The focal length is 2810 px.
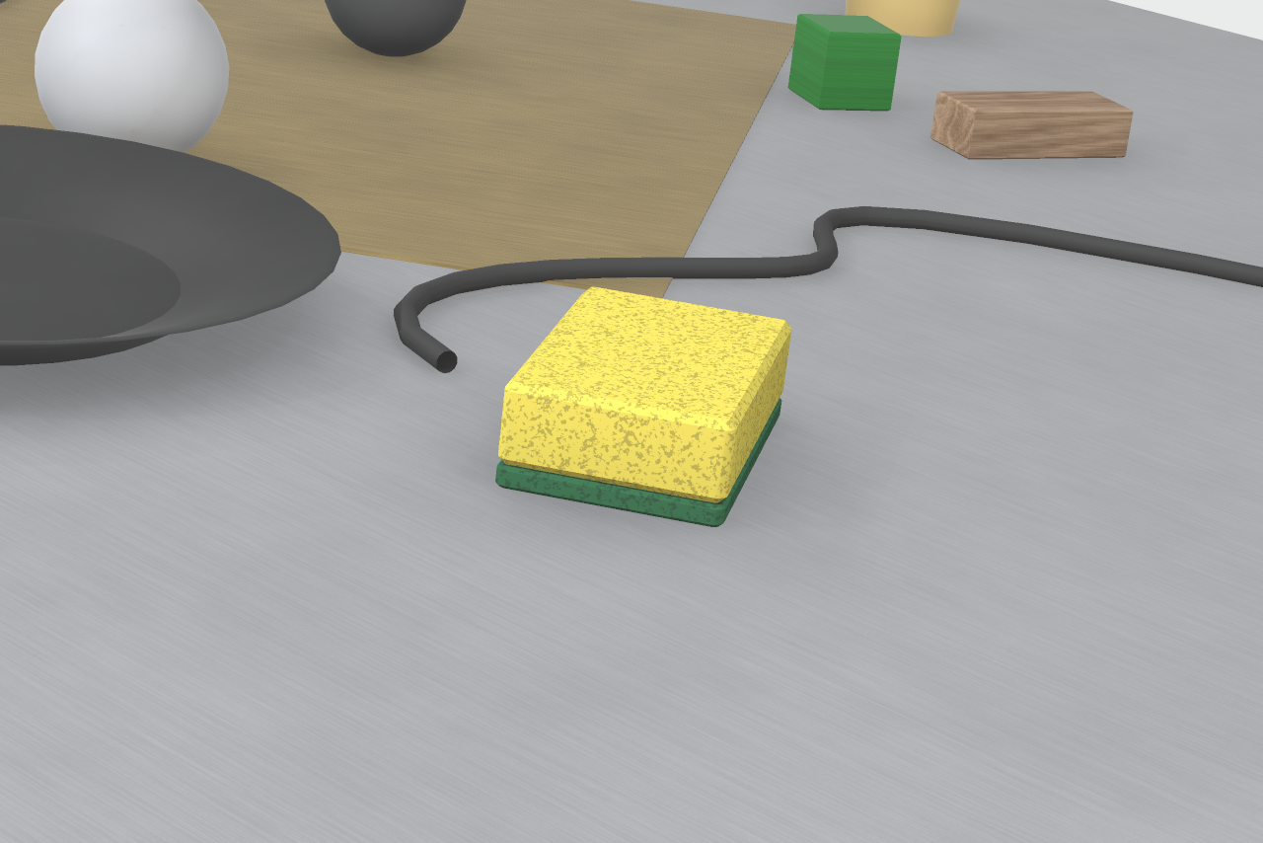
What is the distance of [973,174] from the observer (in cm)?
103.6

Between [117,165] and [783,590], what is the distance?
0.309 meters

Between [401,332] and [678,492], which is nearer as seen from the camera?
[678,492]

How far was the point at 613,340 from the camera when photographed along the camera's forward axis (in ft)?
2.376

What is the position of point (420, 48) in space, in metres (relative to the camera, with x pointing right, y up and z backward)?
(-0.082, 0.145, -1.091)

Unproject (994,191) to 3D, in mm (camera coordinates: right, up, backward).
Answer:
(131, 83, -1017)

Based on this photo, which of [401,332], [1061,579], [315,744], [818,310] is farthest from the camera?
[818,310]

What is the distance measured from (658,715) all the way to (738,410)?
4.77 inches

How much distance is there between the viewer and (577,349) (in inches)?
28.10

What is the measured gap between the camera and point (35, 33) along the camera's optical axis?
1073 mm

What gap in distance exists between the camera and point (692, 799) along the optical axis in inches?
21.76

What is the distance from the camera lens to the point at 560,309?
832 mm

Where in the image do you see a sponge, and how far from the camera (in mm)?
[644, 406], 681 mm

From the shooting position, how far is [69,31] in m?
0.885

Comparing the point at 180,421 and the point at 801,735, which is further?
the point at 180,421

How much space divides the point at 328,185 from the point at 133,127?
0.229 ft

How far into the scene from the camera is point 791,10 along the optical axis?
1277 millimetres

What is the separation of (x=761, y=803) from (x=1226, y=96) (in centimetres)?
72.8
